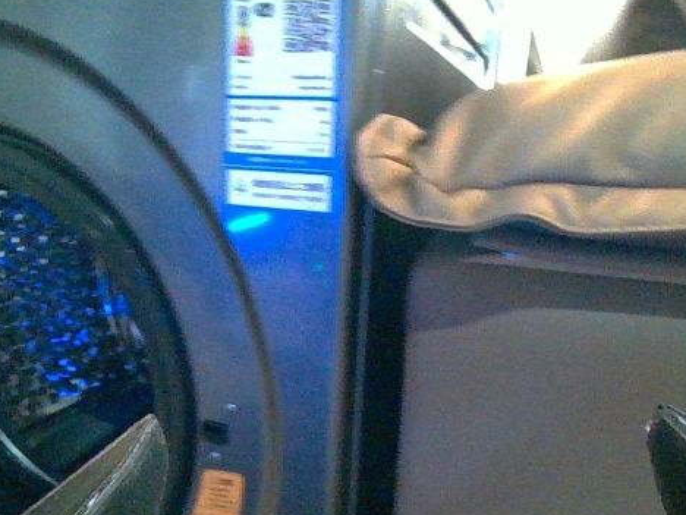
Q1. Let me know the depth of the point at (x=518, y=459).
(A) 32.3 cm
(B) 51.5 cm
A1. A

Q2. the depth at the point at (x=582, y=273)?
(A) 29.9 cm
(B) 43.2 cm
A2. A

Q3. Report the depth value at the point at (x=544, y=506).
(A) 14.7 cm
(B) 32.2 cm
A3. B

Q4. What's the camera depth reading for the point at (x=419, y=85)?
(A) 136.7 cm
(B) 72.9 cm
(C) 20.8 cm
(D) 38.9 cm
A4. D

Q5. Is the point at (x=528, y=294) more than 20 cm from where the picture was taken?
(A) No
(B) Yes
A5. B

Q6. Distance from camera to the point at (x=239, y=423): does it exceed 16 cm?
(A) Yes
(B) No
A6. A

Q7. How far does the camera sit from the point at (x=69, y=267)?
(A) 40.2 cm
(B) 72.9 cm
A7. B

